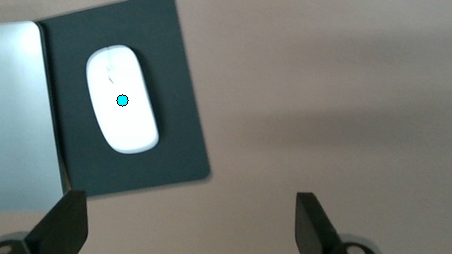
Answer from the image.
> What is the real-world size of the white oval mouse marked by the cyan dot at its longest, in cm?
Lengthwise, the white oval mouse marked by the cyan dot comes in at around 11.6 cm.
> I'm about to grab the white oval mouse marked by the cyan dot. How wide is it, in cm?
The real-world width of the white oval mouse marked by the cyan dot is close to 5.9 cm.
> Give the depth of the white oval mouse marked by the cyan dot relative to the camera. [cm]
In this image, the depth of the white oval mouse marked by the cyan dot is roughly 36.6 cm.
